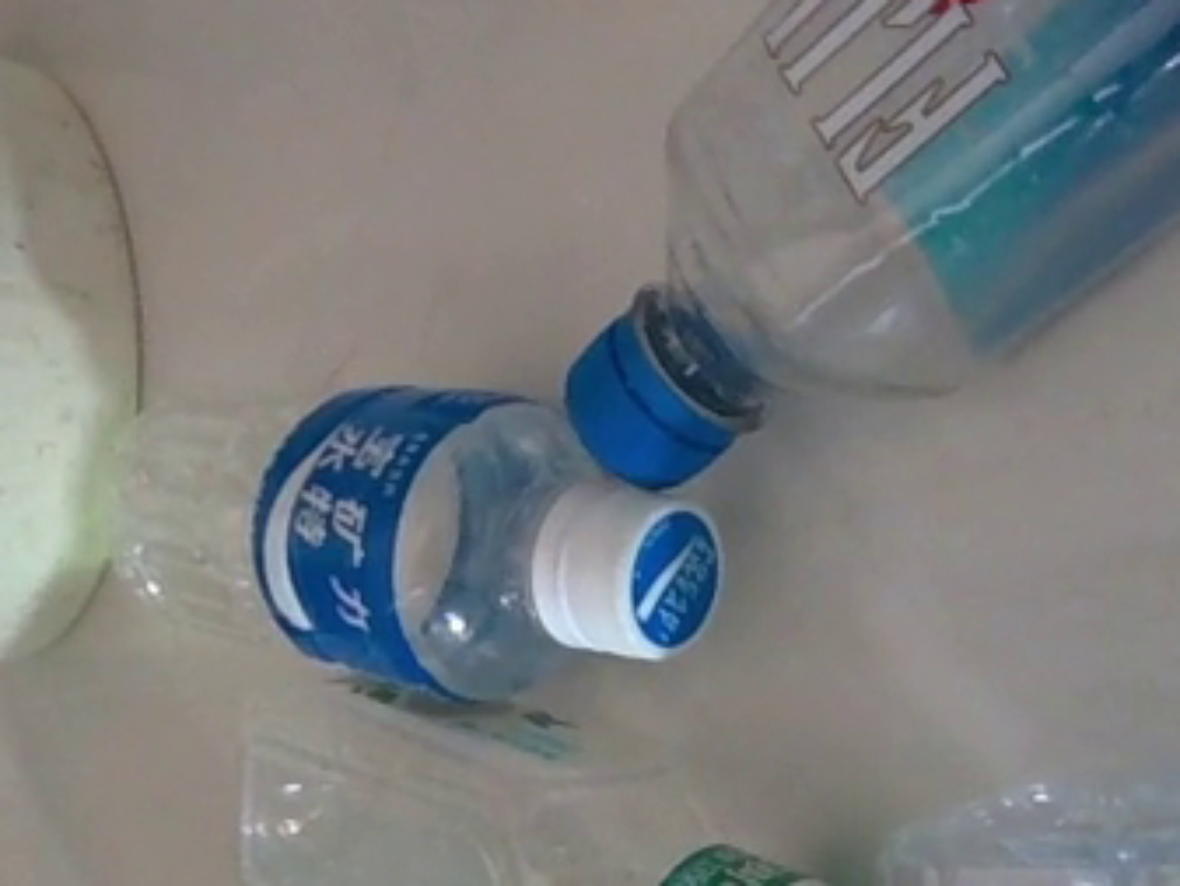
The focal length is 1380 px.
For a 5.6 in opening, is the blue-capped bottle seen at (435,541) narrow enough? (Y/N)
Y
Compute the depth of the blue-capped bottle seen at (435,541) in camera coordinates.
10.2 in
